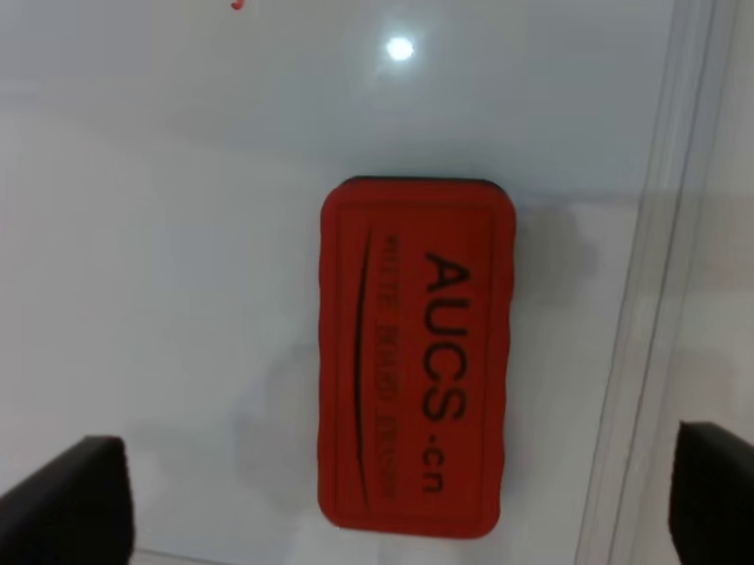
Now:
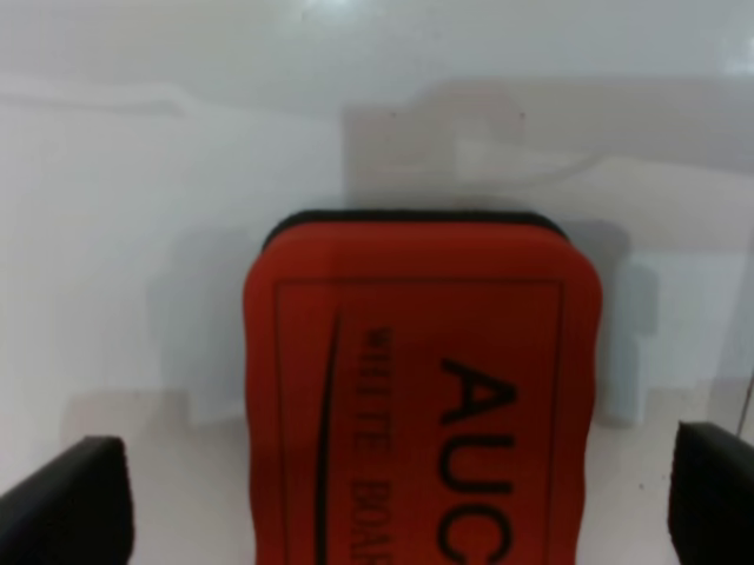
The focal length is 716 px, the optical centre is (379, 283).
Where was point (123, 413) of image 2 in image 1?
[233, 288]
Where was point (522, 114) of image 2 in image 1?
[475, 105]
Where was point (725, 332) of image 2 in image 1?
[606, 243]
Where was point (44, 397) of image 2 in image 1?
[187, 277]
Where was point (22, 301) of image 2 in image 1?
[180, 215]
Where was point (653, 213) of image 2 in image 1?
[556, 166]
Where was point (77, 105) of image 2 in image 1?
[220, 99]
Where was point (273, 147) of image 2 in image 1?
[330, 124]
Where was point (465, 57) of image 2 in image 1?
[441, 71]
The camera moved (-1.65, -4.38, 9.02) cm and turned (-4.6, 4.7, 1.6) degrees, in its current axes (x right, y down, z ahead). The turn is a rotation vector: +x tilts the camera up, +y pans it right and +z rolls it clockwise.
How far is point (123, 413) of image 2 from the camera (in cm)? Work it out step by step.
In image 1: (233, 288)
Lens distortion: small
With the camera's turn undone = (233, 288) rotated by (4.6, -4.7, -1.6) degrees = (170, 235)
Shift in y = 235 - 413 = -178 px
Pixels from centre = 235 - 283 = -48 px
Depth = (focal length × move down - pixels from centre × move ahead) / shift = (716 × (-4.38) - (-48) × 9.02) / (-178) = (-3136.08 - (-432.96)) / (-178) = -2703.12 / (-178) = 15.2 cm
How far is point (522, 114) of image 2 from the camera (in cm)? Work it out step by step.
In image 1: (475, 105)
Lens distortion: small
With the camera's turn undone = (475, 105) rotated by (4.6, -4.7, -1.6) degrees = (411, 42)
Shift in x = 411 - 522 = -111 px
Pixels from centre = 411 - 379 = 32 px
Depth = (focal length × move right - pixels from centre × move ahead) / shift = (716 × (-1.65) - 32 × 9.02) / (-111) = (-1181.4 - 288.64) / (-111) = -1470.04 / (-111) = 13.2 cm
